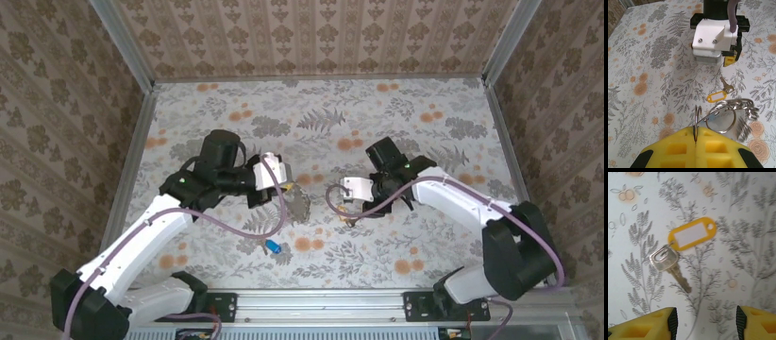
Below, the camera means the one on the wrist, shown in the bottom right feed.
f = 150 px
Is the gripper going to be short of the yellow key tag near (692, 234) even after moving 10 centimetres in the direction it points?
nope

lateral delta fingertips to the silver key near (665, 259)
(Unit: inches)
1.5 inches left

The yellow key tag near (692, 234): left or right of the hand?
left

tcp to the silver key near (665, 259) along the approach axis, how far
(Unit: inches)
2.5 inches

